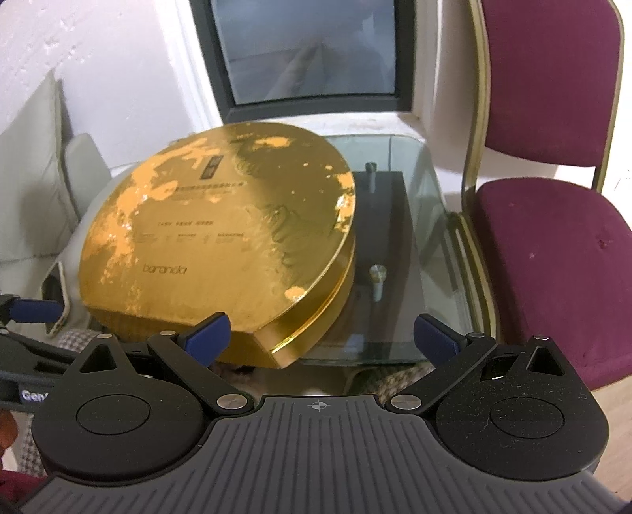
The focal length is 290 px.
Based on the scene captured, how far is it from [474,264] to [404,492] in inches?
15.94

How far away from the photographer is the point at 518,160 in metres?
0.489

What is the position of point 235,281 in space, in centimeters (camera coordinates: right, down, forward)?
(-7.7, 2.5, 25.0)

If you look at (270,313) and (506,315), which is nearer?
(270,313)

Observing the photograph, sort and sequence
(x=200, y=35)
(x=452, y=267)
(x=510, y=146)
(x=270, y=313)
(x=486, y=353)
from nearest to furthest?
(x=486, y=353) → (x=270, y=313) → (x=452, y=267) → (x=510, y=146) → (x=200, y=35)

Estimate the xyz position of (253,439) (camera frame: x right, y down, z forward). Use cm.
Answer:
(-1.3, 3.5, 4.6)

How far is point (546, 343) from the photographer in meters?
0.073

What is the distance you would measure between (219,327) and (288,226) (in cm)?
17.2

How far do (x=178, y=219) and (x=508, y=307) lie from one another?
409mm

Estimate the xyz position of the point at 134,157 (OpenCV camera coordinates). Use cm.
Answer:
(-50.9, -25.5, 64.9)

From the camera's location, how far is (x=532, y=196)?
41.0 centimetres

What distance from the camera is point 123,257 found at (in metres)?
0.284

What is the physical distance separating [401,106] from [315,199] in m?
0.480

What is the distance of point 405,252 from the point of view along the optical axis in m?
0.410

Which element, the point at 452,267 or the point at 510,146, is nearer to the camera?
the point at 452,267

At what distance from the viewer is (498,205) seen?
0.408 m

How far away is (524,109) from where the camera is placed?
385 millimetres

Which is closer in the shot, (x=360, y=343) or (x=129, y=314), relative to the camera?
(x=129, y=314)

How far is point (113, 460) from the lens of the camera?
0.033 m

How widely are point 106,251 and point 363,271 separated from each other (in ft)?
1.103

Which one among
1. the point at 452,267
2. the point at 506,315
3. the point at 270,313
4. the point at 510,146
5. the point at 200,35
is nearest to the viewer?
the point at 270,313

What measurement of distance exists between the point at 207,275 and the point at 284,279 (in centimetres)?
7.4

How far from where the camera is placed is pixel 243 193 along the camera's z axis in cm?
31.7
